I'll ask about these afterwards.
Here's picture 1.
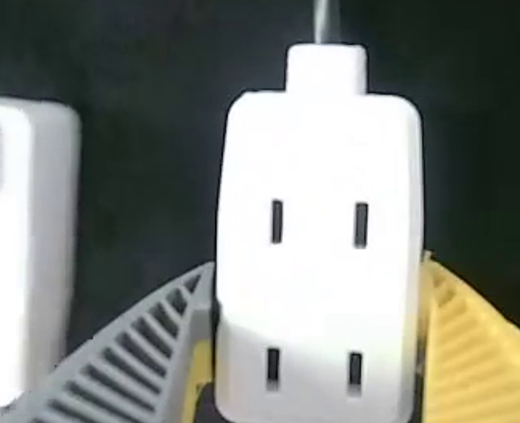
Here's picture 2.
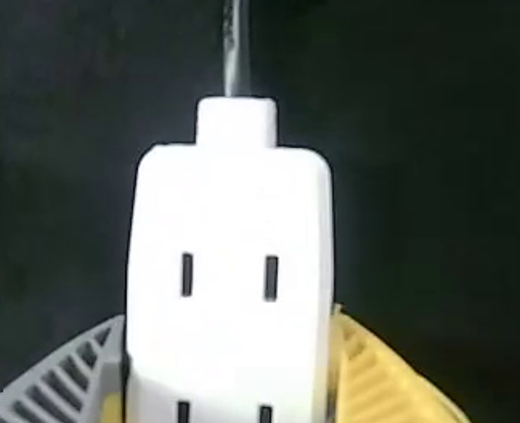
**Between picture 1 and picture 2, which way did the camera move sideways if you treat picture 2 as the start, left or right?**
left

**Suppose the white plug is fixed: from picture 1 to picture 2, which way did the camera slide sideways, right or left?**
right

